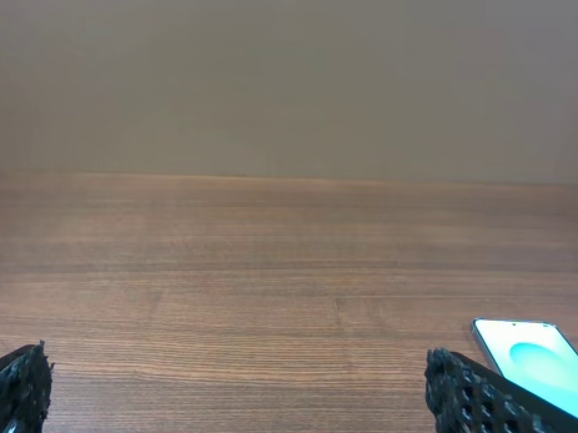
L/R offset to the phone near (527,348) from the tips in inches?

8.9 to the right

From the camera, how far is the phone near (527,348) in inches? Just the number.

12.6

